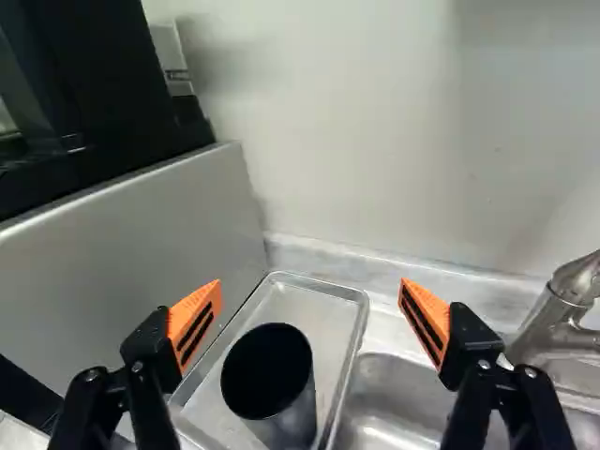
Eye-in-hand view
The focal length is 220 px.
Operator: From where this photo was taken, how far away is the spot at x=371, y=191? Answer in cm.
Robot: 40.6 cm
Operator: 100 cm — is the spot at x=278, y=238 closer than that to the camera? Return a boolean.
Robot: True
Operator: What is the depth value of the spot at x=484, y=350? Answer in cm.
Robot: 10.2 cm
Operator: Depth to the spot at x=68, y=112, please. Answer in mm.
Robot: 205 mm
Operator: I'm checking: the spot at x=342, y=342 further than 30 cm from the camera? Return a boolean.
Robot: True
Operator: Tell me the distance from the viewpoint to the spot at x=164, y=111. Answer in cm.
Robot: 28.3 cm
